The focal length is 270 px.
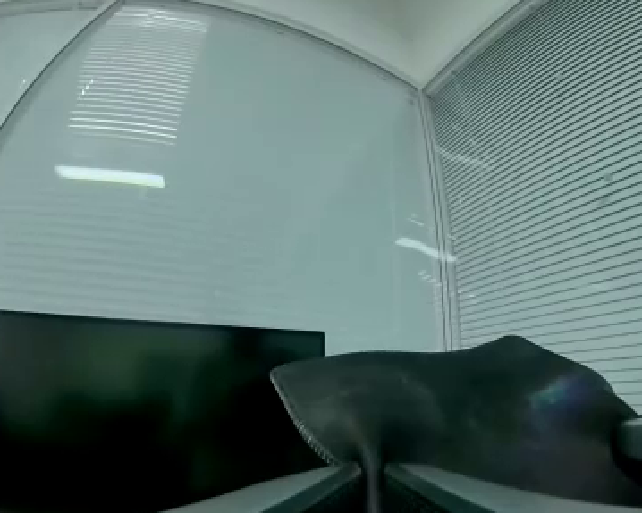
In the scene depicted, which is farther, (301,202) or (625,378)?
(301,202)

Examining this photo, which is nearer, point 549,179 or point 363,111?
point 549,179

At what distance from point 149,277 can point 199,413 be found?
283 mm

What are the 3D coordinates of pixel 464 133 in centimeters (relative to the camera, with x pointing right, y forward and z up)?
(46.5, 85.6, 45.1)

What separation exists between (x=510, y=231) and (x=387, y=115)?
61.7cm

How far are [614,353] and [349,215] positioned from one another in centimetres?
65.5

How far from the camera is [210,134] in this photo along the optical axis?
0.617 m

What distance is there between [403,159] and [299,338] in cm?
76.1

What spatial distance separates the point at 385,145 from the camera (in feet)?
2.878

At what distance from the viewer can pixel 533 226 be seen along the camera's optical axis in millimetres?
545

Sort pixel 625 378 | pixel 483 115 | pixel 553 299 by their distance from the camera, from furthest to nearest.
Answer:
1. pixel 483 115
2. pixel 553 299
3. pixel 625 378

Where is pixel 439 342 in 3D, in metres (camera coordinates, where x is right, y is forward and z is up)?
(0.315, 0.649, -0.222)

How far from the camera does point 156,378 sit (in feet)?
0.858

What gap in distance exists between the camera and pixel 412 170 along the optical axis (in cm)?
88.8

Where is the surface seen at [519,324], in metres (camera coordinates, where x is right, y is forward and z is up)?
(0.459, 0.508, -0.137)

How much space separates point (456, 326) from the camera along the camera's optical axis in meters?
0.671

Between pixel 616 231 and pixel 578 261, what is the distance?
101 millimetres

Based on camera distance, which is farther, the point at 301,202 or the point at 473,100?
the point at 473,100

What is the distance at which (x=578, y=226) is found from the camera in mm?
439

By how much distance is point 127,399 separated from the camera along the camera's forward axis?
243 millimetres

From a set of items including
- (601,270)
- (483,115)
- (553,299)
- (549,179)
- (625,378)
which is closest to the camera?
(625,378)

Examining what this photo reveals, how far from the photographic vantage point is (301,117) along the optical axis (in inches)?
29.94

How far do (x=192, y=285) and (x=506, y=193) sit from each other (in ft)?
2.529
